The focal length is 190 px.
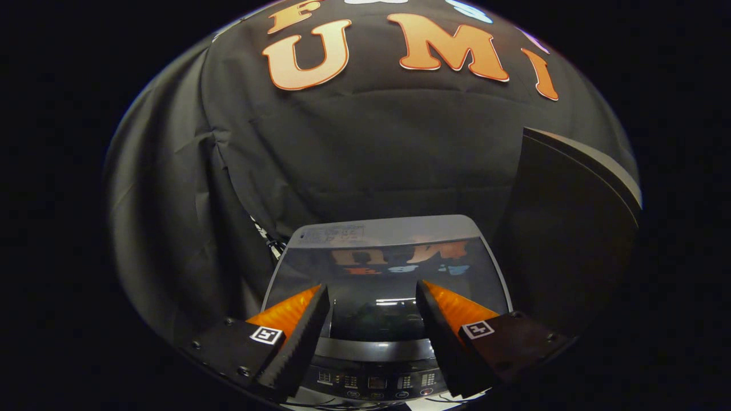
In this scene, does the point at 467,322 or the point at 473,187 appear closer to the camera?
the point at 467,322

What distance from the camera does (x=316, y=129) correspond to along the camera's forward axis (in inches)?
20.42

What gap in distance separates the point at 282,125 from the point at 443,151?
0.532m

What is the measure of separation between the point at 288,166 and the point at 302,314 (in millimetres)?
640

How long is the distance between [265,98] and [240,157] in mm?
267

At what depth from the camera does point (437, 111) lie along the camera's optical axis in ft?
1.432

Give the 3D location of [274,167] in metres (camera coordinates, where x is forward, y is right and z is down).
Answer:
(0.628, -0.364, -0.198)

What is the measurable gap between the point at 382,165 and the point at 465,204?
0.335 meters

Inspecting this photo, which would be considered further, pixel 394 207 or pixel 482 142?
pixel 394 207

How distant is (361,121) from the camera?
0.487 metres

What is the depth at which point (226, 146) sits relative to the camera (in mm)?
479

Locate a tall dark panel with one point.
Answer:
[571, 228]

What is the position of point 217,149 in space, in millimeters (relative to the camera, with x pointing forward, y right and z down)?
(460, -544, -260)

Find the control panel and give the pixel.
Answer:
(374, 381)

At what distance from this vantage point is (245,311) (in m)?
0.564

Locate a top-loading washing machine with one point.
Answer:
[385,234]

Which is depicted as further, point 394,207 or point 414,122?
point 394,207

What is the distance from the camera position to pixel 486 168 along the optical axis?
52.2 centimetres

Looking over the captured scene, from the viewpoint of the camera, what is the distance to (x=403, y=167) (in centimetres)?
56.6

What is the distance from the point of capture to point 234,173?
0.546m
